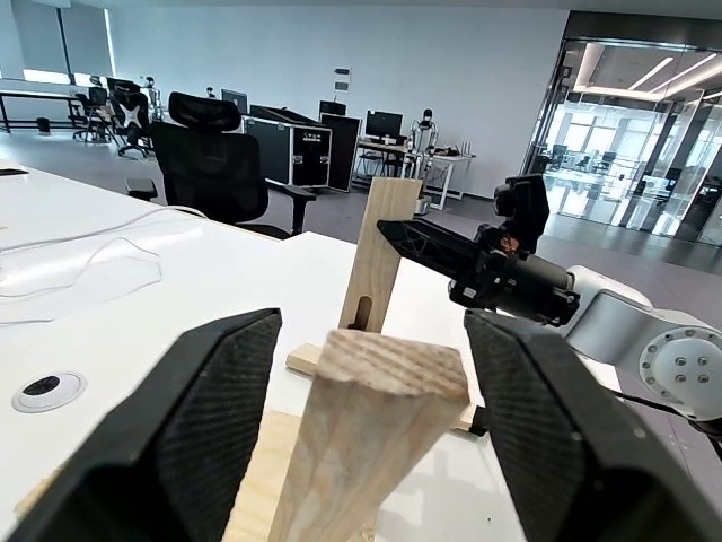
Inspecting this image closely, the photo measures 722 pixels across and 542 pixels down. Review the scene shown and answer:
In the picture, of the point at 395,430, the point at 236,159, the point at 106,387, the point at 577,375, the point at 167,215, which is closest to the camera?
the point at 577,375

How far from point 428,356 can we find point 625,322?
206mm

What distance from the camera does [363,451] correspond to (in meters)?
0.106

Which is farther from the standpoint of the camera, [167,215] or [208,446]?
[167,215]

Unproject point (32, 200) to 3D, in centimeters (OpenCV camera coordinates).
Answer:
(-82.9, -23.6, 83.6)

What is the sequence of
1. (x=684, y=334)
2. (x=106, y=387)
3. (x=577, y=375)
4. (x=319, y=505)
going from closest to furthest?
(x=577, y=375) < (x=319, y=505) < (x=684, y=334) < (x=106, y=387)

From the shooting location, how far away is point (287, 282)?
60.8 centimetres

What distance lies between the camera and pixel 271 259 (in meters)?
0.694

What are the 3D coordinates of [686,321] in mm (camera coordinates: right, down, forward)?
(214, 17, 229)

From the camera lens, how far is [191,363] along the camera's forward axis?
0.064 metres

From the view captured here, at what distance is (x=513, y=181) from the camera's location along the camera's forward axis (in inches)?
9.60

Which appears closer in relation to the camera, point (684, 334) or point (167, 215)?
point (684, 334)

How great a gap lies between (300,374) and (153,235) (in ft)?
1.802

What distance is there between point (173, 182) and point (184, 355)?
5.742 ft

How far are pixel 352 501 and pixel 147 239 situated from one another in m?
0.765

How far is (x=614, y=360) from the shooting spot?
0.800ft

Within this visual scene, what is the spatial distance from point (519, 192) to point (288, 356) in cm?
29.7

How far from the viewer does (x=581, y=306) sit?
0.809 ft

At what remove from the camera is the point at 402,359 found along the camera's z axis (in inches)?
3.89

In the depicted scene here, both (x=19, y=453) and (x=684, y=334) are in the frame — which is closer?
(x=684, y=334)

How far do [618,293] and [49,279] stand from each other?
72.5 centimetres

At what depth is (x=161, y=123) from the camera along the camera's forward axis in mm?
1524

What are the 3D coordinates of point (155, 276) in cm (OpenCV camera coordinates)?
(-35.9, -3.4, 57.6)
